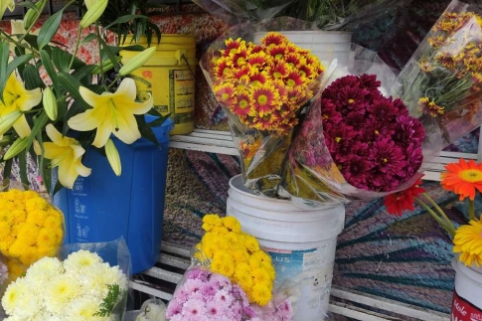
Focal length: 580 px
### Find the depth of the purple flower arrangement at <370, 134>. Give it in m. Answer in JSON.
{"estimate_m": 1.18}

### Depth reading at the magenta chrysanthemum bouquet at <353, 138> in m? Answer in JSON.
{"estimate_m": 1.18}

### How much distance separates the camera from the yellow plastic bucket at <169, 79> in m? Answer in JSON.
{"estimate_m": 1.82}

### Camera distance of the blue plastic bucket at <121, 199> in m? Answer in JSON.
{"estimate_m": 1.75}

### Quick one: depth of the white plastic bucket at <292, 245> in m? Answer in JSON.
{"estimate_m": 1.48}

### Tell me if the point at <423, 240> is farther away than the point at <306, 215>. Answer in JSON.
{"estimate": true}

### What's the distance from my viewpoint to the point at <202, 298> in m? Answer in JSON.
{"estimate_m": 1.30}

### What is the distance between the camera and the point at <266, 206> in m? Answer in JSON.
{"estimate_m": 1.48}

